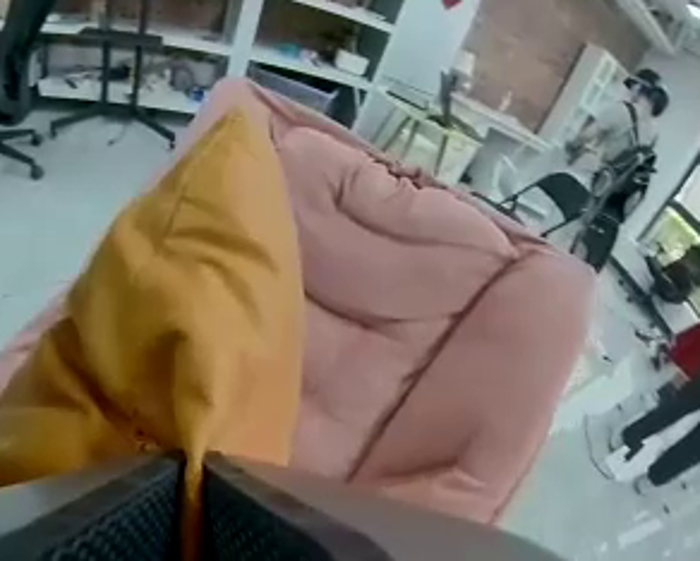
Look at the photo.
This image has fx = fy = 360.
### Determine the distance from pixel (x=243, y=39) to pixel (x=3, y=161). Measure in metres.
1.58 meters

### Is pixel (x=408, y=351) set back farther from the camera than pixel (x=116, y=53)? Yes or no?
no

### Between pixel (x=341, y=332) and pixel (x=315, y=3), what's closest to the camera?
pixel (x=341, y=332)

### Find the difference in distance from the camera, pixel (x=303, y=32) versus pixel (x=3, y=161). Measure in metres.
1.34 meters

